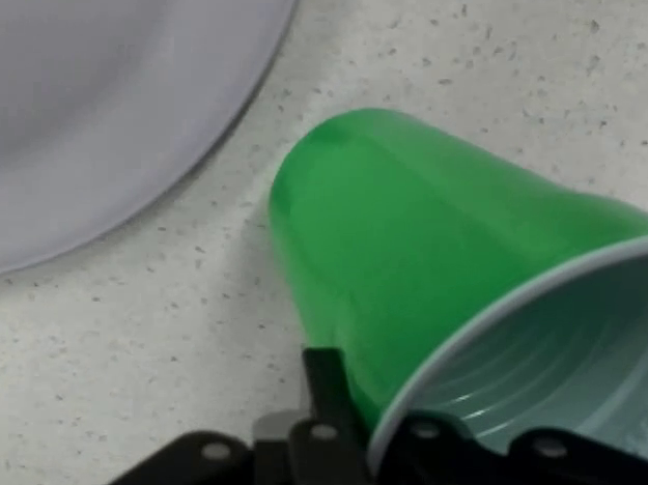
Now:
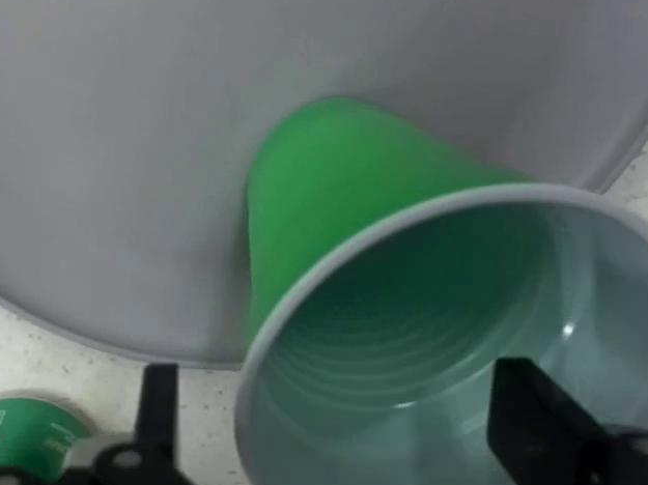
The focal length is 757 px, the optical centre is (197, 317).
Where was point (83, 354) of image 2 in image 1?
out of view
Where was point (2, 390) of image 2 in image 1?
out of view
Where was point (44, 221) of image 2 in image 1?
out of view
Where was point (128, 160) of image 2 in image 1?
out of view
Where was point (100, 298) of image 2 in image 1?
out of view
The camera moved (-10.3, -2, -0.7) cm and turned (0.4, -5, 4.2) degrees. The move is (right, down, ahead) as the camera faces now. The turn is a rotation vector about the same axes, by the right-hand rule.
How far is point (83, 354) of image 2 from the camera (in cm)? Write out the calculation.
Match in image 1: out of view, so can't triangulate
Depth by eye ≈ 28.3 cm
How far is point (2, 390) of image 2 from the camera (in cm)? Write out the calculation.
Match in image 1: out of view, so can't triangulate
Depth by eye ≈ 28.8 cm
